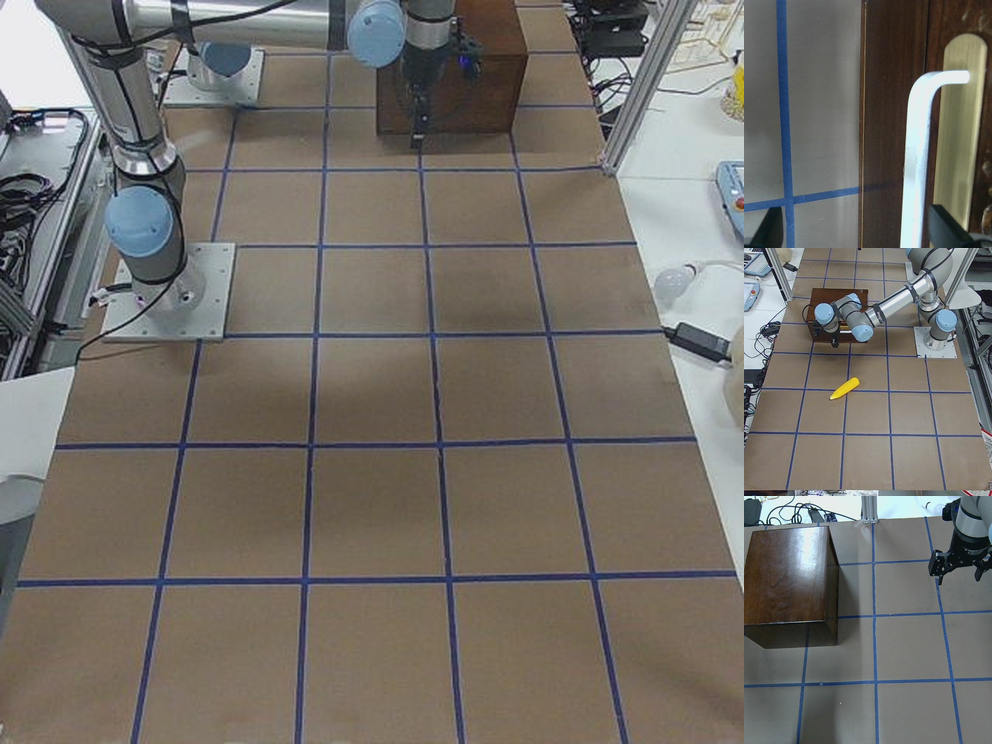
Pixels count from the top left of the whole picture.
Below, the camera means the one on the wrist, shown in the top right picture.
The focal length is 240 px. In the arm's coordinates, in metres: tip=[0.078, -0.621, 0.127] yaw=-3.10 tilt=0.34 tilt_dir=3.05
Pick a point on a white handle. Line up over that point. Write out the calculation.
White handle: pixel (916, 155)
Going straight down, the gripper lands at: (809, 157)
Offset right in the picture ≈ 0.028 m
Offset up in the picture ≈ 0.042 m
Picture right, in the arm's axes = (cos(yaw), sin(yaw)) = (cos(-3.10), sin(-3.10)) = (-0.999, -0.042)
Picture up, in the arm's axes = (-sin(yaw), cos(yaw)) = (0.042, -0.999)
Move = offset right × picture right + offset up × picture up = 0.028 × (-0.999, -0.042) + 0.042 × (0.042, -0.999) = (-0.026, -0.043) m
Target = tip + move = (0.078, -0.621) + (-0.026, -0.043) = (0.052, -0.664) m
Length of the move = √((-0.026)² + (-0.043)²) = 0.050 m
Already lined up (within 0.02 m)? 0.050 ≥ 0.02, so no
